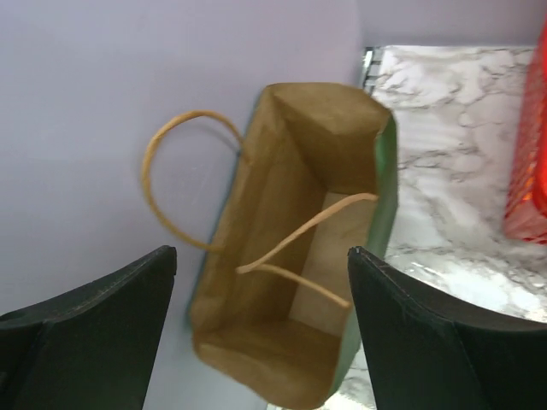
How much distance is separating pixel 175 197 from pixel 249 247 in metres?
0.107

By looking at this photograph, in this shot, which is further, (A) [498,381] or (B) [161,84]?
(B) [161,84]

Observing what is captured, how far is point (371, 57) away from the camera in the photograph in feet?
1.871

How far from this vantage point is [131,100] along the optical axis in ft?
0.575

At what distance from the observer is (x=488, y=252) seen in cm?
43.3

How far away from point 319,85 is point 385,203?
109 mm

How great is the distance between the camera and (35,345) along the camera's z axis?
0.202ft

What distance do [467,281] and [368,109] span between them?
0.300 meters

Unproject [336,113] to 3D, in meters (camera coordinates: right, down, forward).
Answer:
(0.051, -0.081, 0.281)

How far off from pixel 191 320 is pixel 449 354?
0.715 feet

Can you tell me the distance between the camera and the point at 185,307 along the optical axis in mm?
252

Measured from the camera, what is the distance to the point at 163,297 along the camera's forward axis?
0.424 ft

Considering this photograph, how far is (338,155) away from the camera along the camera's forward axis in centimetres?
34.6

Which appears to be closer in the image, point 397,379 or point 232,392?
point 397,379

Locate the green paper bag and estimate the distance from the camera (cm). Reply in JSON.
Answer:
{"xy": [291, 256], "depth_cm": 43.3}

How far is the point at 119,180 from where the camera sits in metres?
0.179

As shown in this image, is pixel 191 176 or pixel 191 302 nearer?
pixel 191 176

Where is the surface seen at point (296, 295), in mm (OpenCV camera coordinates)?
(29, 124, 478)
